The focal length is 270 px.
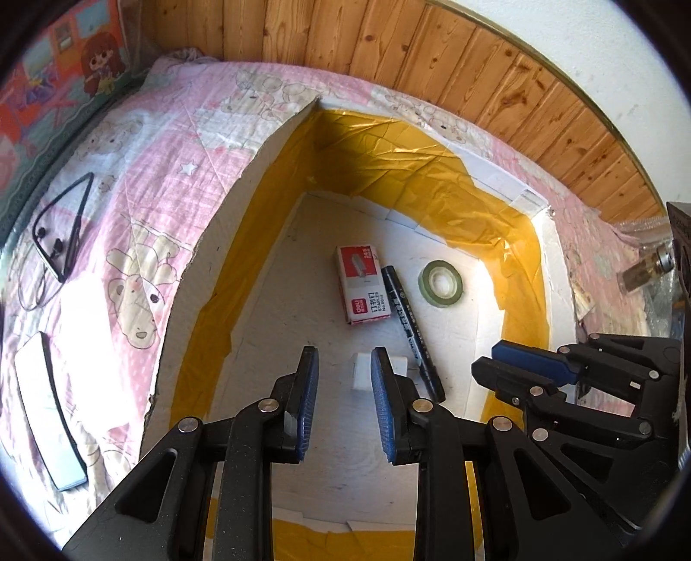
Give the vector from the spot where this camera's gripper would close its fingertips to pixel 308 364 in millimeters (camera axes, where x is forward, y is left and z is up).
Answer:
(-29, 13, 4)

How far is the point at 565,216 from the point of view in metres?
0.391

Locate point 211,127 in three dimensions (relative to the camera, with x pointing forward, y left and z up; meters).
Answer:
(0.285, 0.178, 0.217)

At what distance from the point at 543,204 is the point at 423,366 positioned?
0.592ft

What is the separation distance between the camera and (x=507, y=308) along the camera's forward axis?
0.707 ft

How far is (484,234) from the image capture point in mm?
241

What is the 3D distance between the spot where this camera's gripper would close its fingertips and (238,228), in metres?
0.089

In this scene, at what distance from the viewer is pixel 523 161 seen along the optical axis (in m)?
0.415

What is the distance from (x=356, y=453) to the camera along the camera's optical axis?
185 mm

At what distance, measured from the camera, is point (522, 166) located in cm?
41.0

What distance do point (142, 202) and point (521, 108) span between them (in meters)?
0.643

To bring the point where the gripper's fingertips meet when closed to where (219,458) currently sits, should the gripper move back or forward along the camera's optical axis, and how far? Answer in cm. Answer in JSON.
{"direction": "back", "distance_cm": 6.8}

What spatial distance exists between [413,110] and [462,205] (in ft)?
0.940

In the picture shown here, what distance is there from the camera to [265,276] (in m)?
0.219

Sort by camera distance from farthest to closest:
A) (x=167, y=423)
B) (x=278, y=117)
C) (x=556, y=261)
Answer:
(x=278, y=117) > (x=556, y=261) > (x=167, y=423)

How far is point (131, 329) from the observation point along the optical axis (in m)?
0.180

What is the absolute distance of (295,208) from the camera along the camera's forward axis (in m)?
0.250

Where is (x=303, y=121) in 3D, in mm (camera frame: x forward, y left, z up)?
(162, 28, 117)

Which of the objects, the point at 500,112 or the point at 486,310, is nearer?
the point at 486,310

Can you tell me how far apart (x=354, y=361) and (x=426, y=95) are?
1.618ft

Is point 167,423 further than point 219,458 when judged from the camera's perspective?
Yes

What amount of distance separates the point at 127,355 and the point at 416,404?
0.759ft

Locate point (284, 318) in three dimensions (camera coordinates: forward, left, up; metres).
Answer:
(0.216, 0.047, -0.027)

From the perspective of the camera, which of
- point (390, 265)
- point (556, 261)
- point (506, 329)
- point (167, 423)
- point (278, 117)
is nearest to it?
point (167, 423)

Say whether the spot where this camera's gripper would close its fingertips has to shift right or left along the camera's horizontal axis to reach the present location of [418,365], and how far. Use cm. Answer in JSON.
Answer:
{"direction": "right", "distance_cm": 6.7}

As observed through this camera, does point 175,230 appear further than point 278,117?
No

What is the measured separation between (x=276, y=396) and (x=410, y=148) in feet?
0.639
